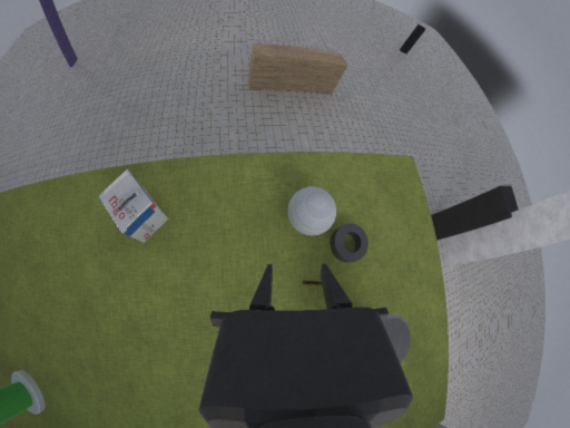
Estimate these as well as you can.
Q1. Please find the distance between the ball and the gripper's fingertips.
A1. ~0.124 meters

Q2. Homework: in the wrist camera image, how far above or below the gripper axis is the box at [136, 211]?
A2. Up 0.022 meters

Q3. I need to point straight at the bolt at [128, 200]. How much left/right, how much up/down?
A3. Left 0.185 meters; up 0.035 meters

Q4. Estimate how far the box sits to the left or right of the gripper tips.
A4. Left 0.176 meters

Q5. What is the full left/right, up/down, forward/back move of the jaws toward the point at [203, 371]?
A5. Left 0.121 meters; down 0.193 meters; forward 0.015 meters

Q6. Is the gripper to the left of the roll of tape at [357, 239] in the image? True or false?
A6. True

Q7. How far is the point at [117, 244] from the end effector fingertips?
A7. ~0.273 meters

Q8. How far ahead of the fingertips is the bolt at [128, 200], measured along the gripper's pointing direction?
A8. ~0.069 meters

